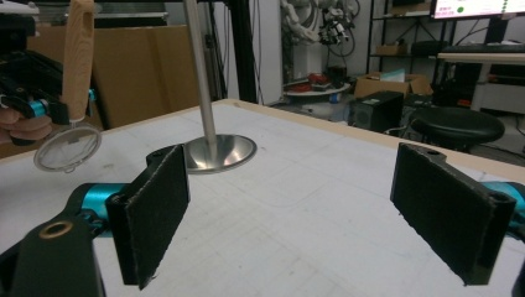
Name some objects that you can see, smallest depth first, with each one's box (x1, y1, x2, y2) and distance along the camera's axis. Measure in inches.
- white desk: [0, 100, 525, 297], 11.5 in
- metal pole stand: [183, 0, 256, 173], 16.9 in
- black round stool: [409, 108, 505, 151], 39.1 in
- white desk: [438, 53, 525, 114], 60.2 in
- black computer tower: [353, 90, 404, 132], 66.8 in
- brown cardboard box: [93, 26, 198, 127], 71.6 in
- brown cardboard box: [354, 72, 433, 99], 105.7 in
- brown cardboard box: [375, 45, 407, 56], 116.0 in
- metal shelving unit: [367, 0, 456, 85], 119.0 in

